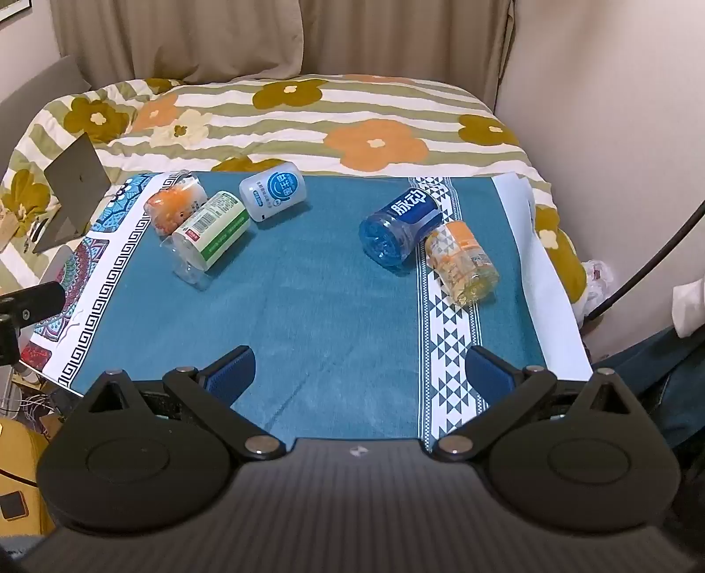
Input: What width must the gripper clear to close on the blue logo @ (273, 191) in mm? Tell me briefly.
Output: It measures about 37 mm.
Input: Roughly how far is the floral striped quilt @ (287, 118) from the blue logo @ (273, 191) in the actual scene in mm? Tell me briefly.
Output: ~668 mm
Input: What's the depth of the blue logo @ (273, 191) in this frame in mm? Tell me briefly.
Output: It's 377 mm away.
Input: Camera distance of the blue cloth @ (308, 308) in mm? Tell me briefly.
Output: Maybe 338 mm.
